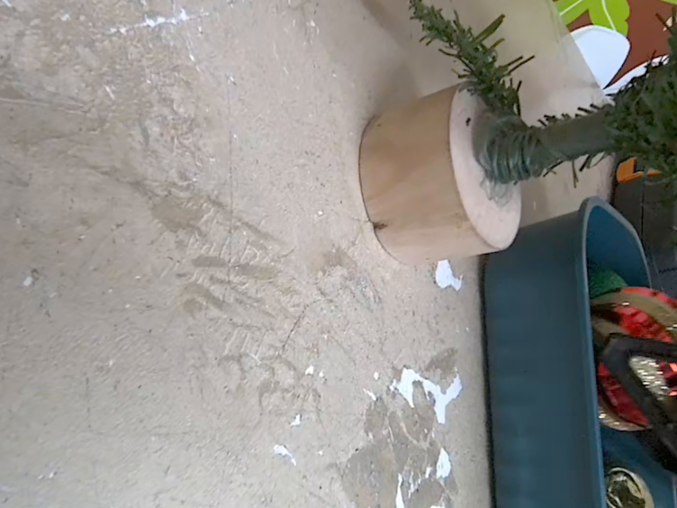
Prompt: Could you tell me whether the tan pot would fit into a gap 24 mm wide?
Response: no

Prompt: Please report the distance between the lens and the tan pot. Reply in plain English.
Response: From where the picture was taken, the tan pot is about 268 mm away.

